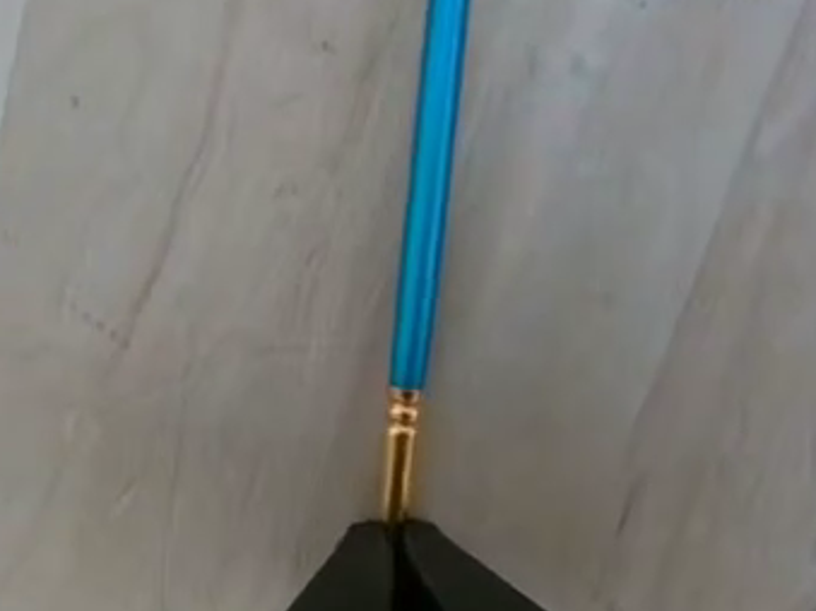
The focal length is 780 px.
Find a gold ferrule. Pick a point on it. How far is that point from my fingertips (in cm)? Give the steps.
Where the fingertips would meet: pixel (384, 548), depth ≈ 11.0 cm
Gold ferrule: pixel (405, 400), depth ≈ 9.6 cm
Forward = object depth − fingertip depth = 9.6 − 11.0 = -1.4 cm
Right of the fingertips ≈ 0.1 cm
Down from the fingertips ≈ -2.0 cm
Distance = √(forward² + right² + down²) = √((-1.4)² + 0.1² + (-2.0)²) = 2.4 cm
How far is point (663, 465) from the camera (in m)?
0.095
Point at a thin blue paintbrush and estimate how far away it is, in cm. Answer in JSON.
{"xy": [393, 503], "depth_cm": 9.9}
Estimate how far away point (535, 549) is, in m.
0.099
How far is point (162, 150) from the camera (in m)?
0.092
